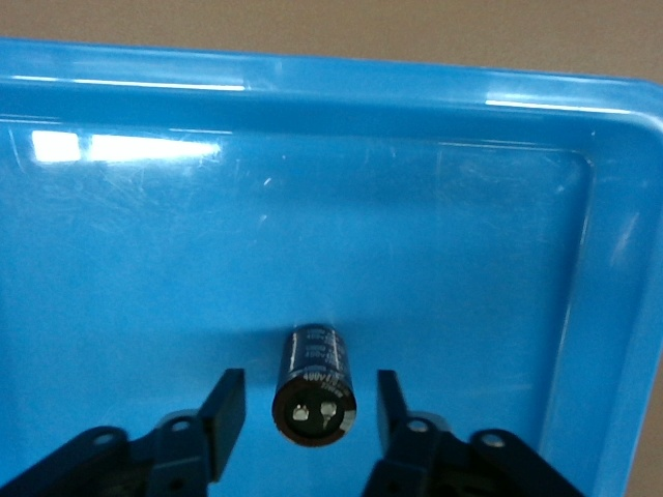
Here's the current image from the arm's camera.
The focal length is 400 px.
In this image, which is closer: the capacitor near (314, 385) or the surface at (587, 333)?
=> The capacitor near (314, 385).
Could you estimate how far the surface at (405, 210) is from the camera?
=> ~0.174 m.
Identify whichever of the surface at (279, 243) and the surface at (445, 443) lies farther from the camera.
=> The surface at (279, 243).
